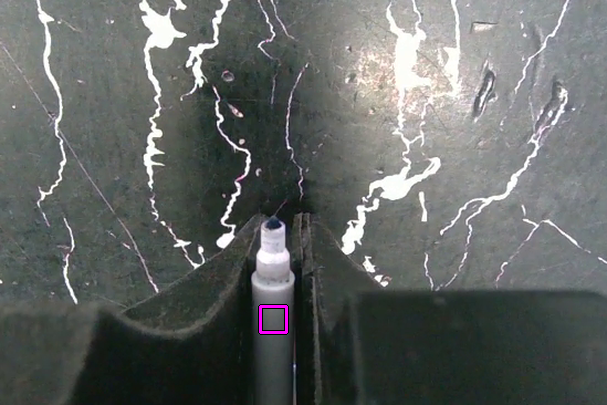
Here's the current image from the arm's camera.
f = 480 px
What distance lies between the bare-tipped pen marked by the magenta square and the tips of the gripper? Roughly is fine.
44 mm
